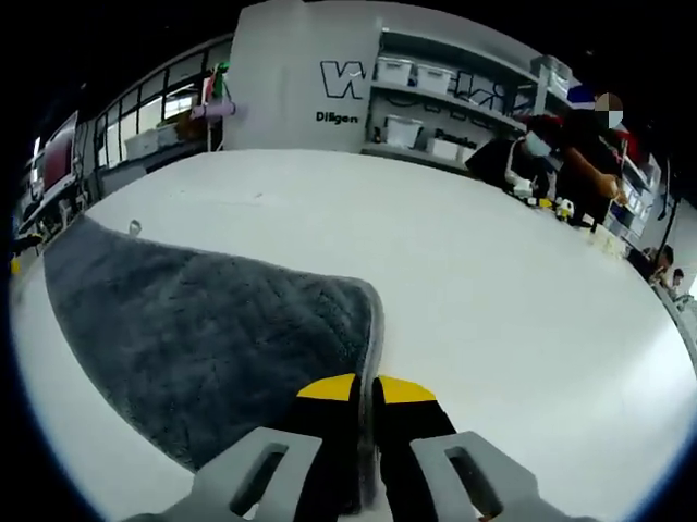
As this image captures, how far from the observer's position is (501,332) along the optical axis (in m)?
0.164

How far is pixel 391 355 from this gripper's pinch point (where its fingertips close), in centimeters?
1.4

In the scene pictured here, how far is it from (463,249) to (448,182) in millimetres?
431

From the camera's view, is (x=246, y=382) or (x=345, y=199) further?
(x=345, y=199)

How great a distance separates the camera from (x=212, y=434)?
0.073 m

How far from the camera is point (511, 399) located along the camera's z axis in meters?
0.114

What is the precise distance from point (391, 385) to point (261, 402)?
0.066m

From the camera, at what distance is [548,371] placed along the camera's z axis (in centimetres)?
13.0

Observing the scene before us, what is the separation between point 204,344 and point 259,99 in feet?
9.132

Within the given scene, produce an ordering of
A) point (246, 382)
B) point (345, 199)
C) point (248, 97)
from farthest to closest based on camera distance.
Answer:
point (248, 97) > point (345, 199) > point (246, 382)

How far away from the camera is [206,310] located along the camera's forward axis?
5.28 inches

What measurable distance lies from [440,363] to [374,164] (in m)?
0.639

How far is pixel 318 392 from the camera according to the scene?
3.37 inches

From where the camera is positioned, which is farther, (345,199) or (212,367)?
(345,199)

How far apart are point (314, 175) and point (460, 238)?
1.086ft

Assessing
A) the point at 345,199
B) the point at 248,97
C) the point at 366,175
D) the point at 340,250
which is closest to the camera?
the point at 340,250

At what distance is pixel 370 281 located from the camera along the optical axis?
0.650 feet

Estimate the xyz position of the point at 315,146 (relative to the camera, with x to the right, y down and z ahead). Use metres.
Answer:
(-0.515, -1.394, 2.253)

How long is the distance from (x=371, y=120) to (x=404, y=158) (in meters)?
0.542

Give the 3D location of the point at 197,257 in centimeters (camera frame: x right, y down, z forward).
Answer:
(-15.0, -1.3, 17.2)

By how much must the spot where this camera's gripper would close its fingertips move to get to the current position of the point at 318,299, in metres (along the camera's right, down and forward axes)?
(-0.040, -0.036, 0.026)

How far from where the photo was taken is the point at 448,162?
5.661 feet

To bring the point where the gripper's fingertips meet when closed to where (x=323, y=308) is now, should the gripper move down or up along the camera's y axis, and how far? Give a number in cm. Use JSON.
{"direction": "up", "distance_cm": 3.1}

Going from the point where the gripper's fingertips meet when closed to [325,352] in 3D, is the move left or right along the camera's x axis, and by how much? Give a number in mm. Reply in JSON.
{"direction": "left", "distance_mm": 32}

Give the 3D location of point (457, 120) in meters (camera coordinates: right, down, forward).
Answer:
(1.035, -1.630, 1.925)

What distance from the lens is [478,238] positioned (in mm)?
309
